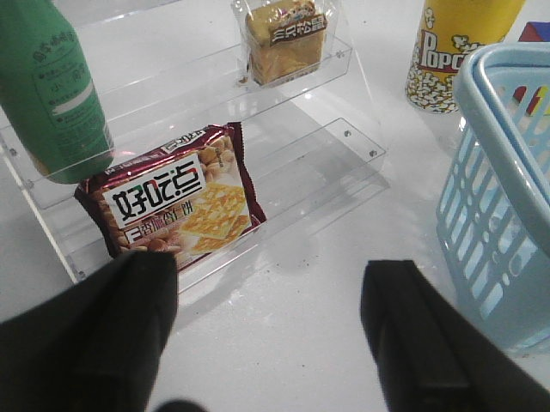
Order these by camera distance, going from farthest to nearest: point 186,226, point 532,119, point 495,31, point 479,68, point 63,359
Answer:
1. point 495,31
2. point 532,119
3. point 186,226
4. point 479,68
5. point 63,359

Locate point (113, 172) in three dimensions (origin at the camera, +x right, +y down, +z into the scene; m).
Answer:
(-0.126, -0.011, 0.330)

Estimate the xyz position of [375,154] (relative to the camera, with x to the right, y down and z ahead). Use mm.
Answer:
(124, -40, 524)

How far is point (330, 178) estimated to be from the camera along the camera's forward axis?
1.661ft

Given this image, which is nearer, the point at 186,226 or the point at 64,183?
the point at 64,183

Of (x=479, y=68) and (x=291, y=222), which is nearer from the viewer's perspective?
(x=479, y=68)

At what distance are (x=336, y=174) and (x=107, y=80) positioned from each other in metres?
0.369

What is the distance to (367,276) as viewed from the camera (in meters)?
0.108

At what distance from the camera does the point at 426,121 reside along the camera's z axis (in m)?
0.579

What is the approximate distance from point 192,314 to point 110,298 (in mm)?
314

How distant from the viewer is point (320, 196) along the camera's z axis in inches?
19.16

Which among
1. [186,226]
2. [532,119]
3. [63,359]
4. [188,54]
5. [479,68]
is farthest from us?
[188,54]

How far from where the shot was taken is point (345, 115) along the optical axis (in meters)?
0.587

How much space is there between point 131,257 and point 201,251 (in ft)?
0.961

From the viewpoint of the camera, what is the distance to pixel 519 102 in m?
0.385

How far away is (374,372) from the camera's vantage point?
1.178 feet

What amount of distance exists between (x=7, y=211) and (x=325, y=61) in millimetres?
380

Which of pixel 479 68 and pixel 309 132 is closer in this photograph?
pixel 479 68

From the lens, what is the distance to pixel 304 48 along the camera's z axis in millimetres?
427

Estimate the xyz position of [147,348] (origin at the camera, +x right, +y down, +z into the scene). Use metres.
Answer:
(-0.026, 0.032, 0.085)

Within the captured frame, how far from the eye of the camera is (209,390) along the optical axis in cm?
34.5

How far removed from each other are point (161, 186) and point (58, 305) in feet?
0.871

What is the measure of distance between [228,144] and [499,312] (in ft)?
0.850
